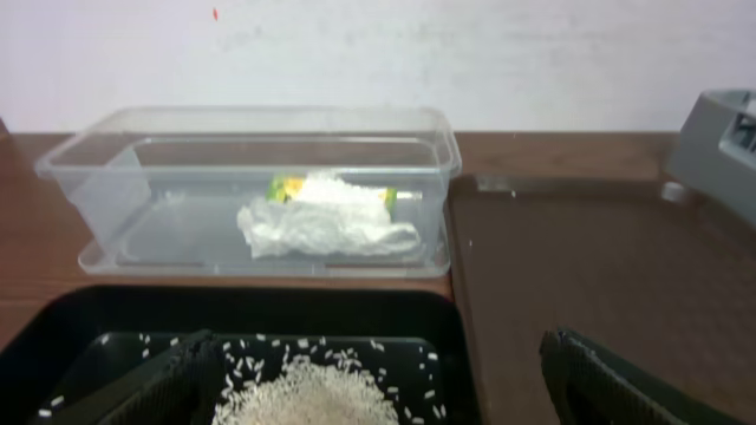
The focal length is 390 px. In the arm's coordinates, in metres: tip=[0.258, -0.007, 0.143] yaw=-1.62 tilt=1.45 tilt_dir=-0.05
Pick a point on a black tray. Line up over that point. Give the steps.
Black tray: at (56, 360)
Going straight down, the gripper lands: below the picture
Error right in the picture ≈ -0.207 m
Error up in the picture ≈ 0.093 m
Picture right, in the arm's axes = (cos(yaw), sin(yaw)) = (cos(-1.62), sin(-1.62)) = (-0.049, -0.999)
Picture up, in the arm's axes = (-sin(yaw), cos(yaw)) = (0.999, -0.049)
Move = error right × picture right + error up × picture up = -0.207 × (-0.049, -0.999) + 0.093 × (0.999, -0.049) = (0.103, 0.202) m
Goal = tip + move = (0.258, -0.007) + (0.103, 0.202) = (0.361, 0.195) m
Distance to move = √(0.103² + 0.202²) = 0.227 m
Lined up already (within 0.02 m)? 0.227 ≥ 0.02, so no
